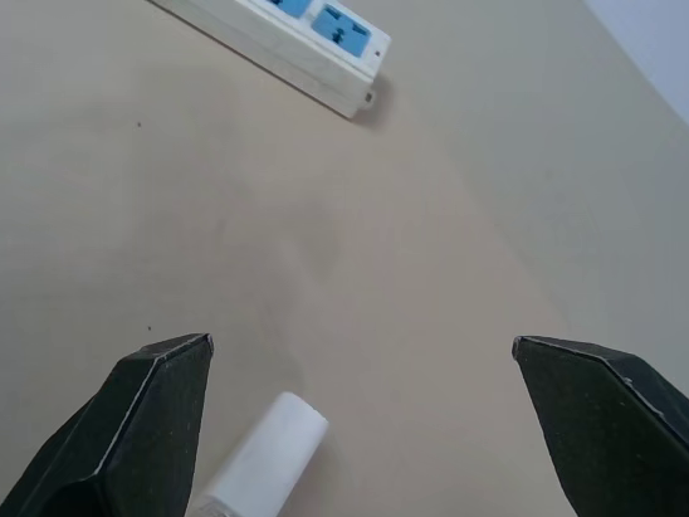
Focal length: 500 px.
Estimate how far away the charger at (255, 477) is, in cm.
17.9
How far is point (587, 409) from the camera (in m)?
0.078
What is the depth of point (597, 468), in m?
0.075
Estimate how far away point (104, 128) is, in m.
0.240
